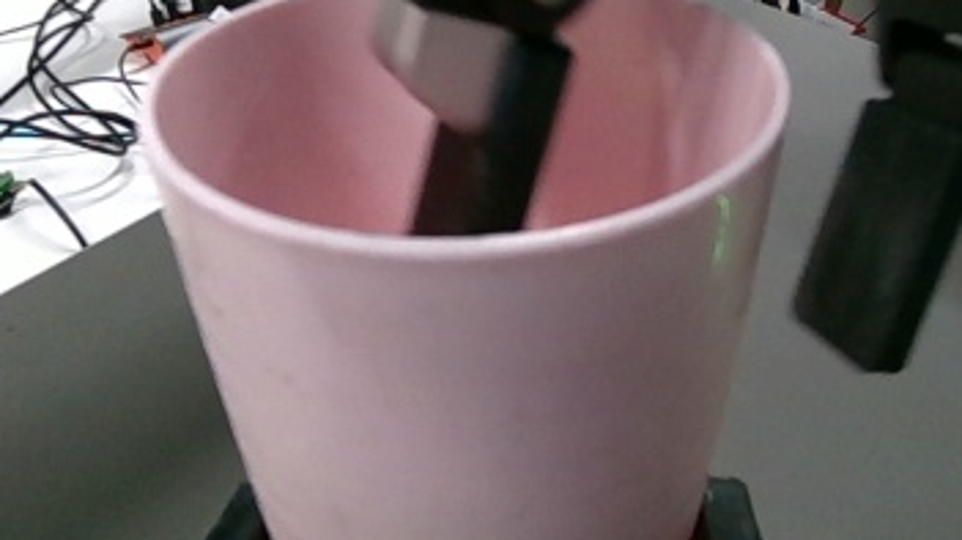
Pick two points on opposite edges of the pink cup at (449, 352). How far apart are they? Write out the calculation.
Physical size: about 5.5 cm
Edges: (207, 350), (733, 355)
Apparent size = sqrt((733 - 207)^2 + (355 - 350)^2) = 526 px
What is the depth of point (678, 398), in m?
0.109
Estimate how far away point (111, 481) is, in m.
0.591
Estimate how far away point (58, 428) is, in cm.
61.7
